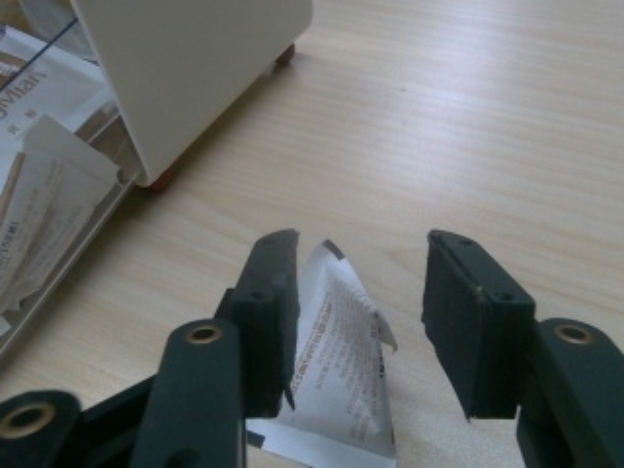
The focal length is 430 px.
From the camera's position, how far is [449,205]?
0.600 feet

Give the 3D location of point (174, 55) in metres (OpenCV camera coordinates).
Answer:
(-0.051, -0.067, 0.159)

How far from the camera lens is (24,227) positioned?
0.129 metres

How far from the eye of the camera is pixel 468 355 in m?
0.075

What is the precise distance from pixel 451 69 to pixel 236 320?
0.235 m

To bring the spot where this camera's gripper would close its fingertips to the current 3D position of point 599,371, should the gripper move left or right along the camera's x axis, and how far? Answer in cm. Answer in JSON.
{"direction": "right", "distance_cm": 2.8}

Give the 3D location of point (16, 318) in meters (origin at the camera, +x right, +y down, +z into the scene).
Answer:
(-0.095, 0.027, 0.137)

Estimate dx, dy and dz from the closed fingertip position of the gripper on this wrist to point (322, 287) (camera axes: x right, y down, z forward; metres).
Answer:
(-0.008, 0.012, 0.032)

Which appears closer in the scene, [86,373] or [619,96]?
[86,373]

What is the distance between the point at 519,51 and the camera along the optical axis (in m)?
0.265

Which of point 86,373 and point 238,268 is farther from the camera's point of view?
point 238,268

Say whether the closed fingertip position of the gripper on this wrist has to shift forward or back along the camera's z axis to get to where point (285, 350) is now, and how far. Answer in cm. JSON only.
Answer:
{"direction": "back", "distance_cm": 3.3}

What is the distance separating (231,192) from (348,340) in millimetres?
93

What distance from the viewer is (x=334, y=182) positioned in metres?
0.195

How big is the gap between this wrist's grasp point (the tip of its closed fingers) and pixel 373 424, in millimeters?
47

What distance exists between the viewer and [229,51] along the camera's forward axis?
0.189m

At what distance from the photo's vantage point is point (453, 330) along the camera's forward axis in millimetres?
83

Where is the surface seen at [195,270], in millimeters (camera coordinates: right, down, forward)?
(-45, 14, 167)

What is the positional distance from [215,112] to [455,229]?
119mm

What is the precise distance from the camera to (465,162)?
200 mm

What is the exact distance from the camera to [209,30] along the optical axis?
172mm

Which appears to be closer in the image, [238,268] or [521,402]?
[521,402]

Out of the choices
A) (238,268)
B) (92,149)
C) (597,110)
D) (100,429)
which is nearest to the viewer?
(100,429)

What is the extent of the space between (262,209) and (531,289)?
11.2 cm

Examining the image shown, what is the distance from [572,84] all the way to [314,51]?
0.508ft

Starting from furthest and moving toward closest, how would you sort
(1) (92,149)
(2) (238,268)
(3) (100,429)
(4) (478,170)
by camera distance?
1. (4) (478,170)
2. (2) (238,268)
3. (1) (92,149)
4. (3) (100,429)

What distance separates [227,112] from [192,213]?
74 mm
